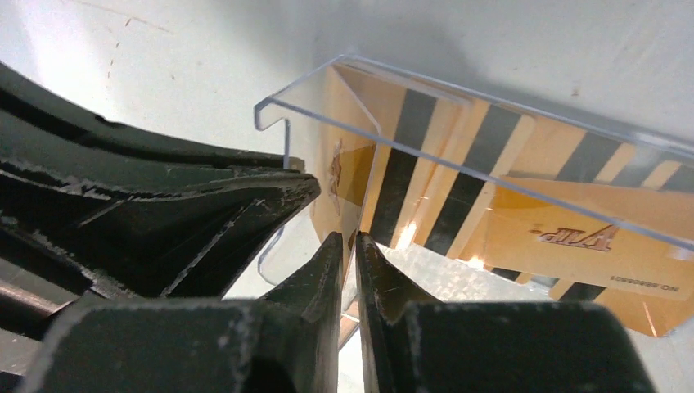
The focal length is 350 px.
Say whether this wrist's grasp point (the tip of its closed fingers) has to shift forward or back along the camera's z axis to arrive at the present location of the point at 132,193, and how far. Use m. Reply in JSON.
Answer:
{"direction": "back", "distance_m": 0.055}

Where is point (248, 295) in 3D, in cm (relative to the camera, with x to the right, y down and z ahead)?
(-9.0, 8.6, 31.1)

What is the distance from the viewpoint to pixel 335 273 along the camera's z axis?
0.10m

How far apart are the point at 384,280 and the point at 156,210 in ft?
0.25

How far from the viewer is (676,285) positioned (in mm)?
155

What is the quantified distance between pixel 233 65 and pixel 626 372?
0.629ft

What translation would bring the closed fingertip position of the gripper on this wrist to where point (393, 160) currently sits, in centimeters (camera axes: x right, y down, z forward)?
(2.1, -3.5, 1.9)

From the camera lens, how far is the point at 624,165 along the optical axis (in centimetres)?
13.8

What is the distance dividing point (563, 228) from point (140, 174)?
168mm

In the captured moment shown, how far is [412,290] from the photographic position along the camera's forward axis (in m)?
0.09

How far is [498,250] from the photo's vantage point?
179 millimetres

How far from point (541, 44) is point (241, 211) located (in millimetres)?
129

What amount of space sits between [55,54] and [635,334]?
1.255 feet

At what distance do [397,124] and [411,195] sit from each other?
39 millimetres

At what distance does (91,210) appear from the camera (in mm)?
93

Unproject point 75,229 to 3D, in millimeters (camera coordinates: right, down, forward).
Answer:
(-69, 8, 88)

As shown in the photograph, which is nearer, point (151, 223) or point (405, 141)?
point (151, 223)

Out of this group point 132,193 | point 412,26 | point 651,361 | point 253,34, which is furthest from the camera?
point 651,361

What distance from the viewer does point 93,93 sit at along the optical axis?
0.771 feet

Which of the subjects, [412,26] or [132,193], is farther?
[412,26]

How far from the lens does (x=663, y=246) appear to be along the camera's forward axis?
5.79 inches

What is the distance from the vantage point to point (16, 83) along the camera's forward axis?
0.299ft

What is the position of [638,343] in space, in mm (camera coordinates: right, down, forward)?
(154, 77, 186)

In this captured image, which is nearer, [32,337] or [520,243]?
[32,337]

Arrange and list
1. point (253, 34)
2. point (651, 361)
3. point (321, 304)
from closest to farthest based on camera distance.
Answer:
1. point (321, 304)
2. point (253, 34)
3. point (651, 361)

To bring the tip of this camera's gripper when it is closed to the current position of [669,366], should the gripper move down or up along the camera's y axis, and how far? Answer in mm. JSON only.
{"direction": "down", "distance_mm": 73}

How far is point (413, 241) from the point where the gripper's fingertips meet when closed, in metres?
0.06
